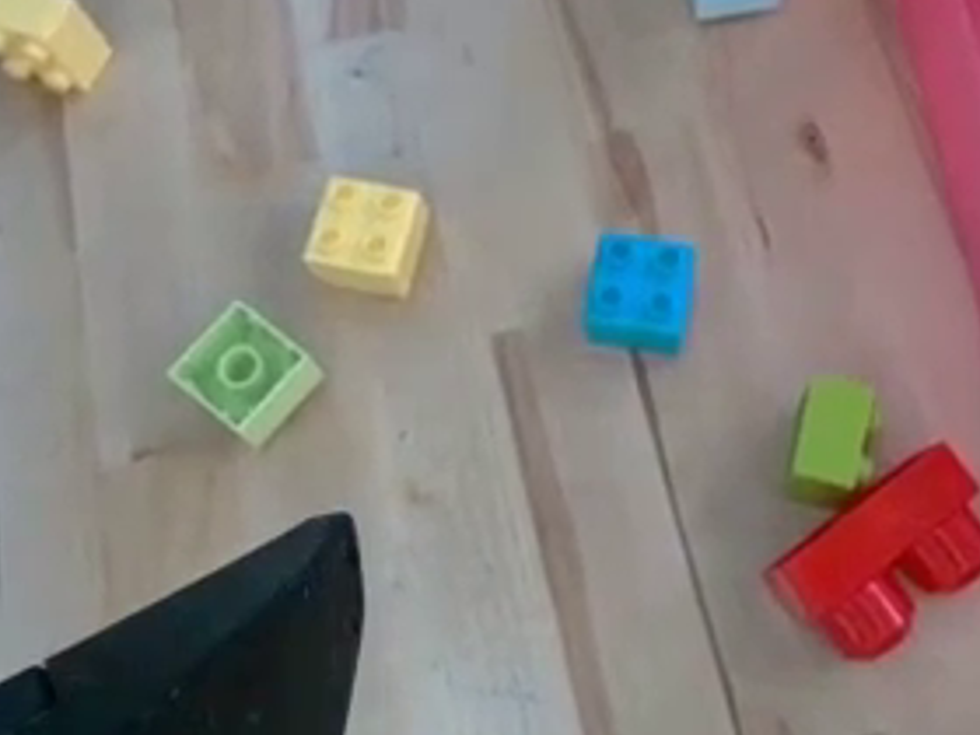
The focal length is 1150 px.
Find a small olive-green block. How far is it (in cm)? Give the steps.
Position in the image: (841, 421)
Edges: (825, 505), (843, 381)
Apparent size = √((843 - 825)² + (505 - 381)²) = 125 px
Physical size ≈ 3.8 cm
Depth = focal length · physical size / apparent size = 1150 · 3.8 / 125 = 35.0 cm
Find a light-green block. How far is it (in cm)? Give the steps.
Position in the image: (250, 372)
Edges: (205, 335), (291, 412)
Apparent size = √((291 - 205)² + (412 - 335)²) = 115 px
Physical size ≈ 3.7 cm
Depth = focal length · physical size / apparent size = 1150 · 3.7 / 115 = 37.0 cm
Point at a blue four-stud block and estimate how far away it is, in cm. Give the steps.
Position in the image: (645, 264)
Edges: (633, 349), (647, 235)
Apparent size = √((647 - 633)² + (349 - 235)²) = 115 px
Physical size ≈ 3.8 cm
Depth = focal length · physical size / apparent size = 1150 · 3.8 / 115 = 38.0 cm
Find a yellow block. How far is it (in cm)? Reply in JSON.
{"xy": [47, 43], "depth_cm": 38.7}
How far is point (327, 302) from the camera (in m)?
0.39
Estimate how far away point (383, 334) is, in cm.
38.1
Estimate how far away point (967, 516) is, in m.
0.33
